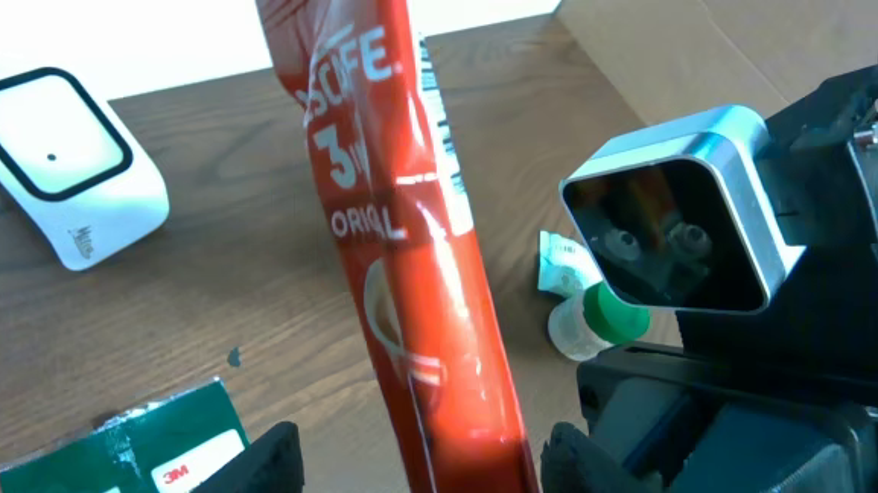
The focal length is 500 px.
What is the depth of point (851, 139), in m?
0.09
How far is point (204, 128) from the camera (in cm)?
47.6
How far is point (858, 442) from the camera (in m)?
0.09
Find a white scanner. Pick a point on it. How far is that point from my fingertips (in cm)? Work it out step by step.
Where the fingertips would meet: pixel (415, 450), depth ≈ 9.5 cm
White scanner: pixel (44, 136), depth ≈ 33.5 cm
Ahead = object depth − fingertip depth = 33.5 − 9.5 = 24.0 cm
Right of the fingertips ≈ -25.6 cm
Down from the fingertips ≈ -12.9 cm
Straight-line distance = √(ahead² + right² + down²) = √(24.0² + (-25.6)² + (-12.9)²) = 37.4 cm
